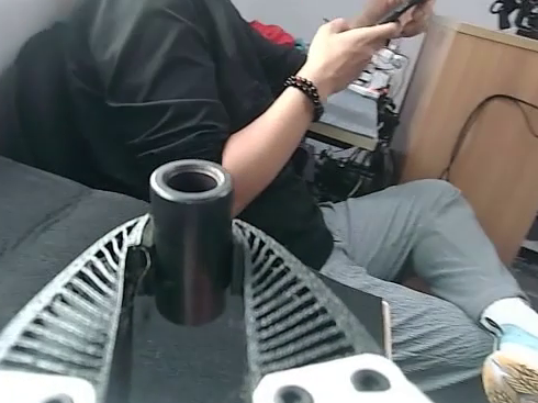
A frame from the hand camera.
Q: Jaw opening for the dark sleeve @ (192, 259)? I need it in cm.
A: 2.0
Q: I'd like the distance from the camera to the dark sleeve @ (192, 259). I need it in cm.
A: 11.9
